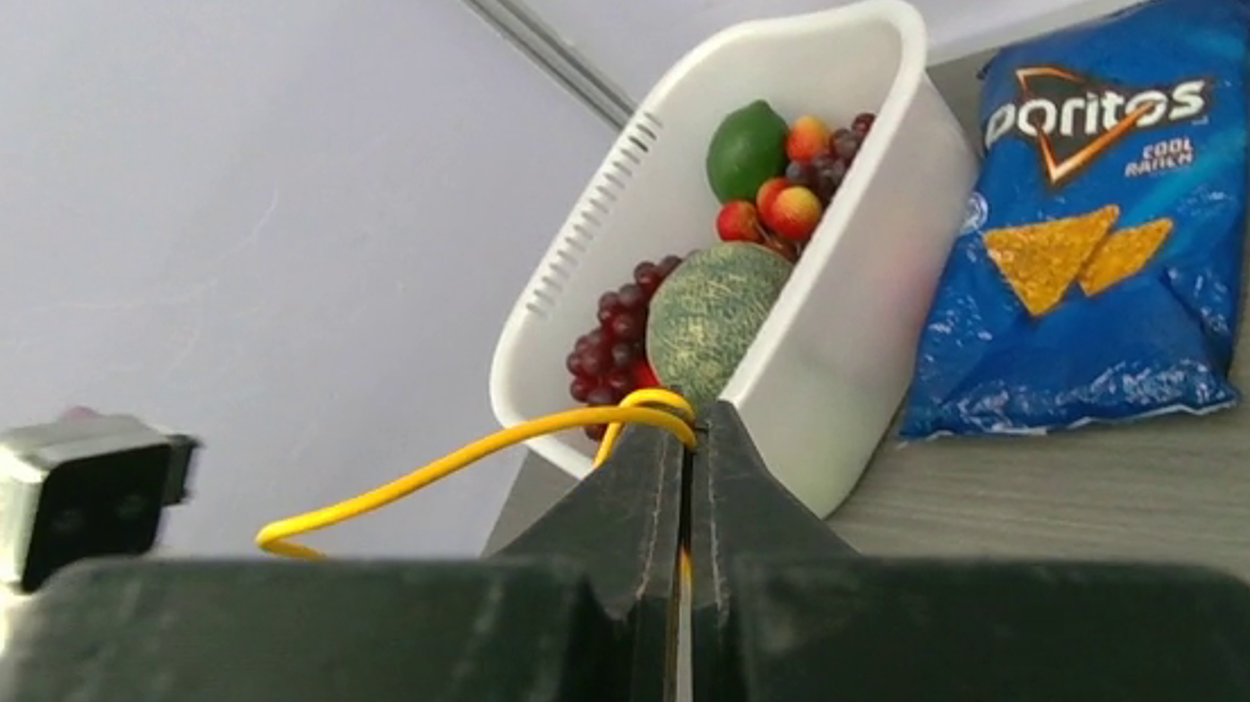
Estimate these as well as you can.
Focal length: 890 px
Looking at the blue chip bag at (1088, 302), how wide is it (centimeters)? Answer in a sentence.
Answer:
Width-wise, the blue chip bag at (1088, 302) comes in at 14.7 cm.
